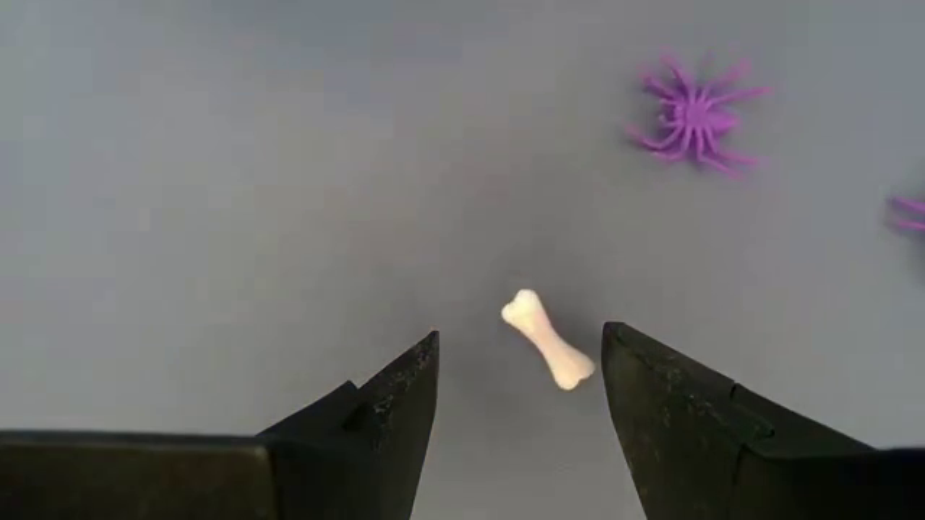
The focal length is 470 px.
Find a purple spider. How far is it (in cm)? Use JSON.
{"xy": [694, 117], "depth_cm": 10.9}
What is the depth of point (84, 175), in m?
0.110
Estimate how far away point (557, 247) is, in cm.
11.0
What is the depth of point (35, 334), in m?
0.109
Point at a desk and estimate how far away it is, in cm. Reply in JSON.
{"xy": [217, 172], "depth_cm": 11.0}
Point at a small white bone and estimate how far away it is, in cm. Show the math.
Position in the image: (547, 340)
Edges: (513, 299), (582, 381)
Size in pixels = sqrt((582 - 513)**2 + (381 - 299)**2) = 107 px
Actual size ~ 2.5 cm
Distance from the camera = focal length * actual size / size in pixels = 470 * 2.5 / 107 = 11.0 cm
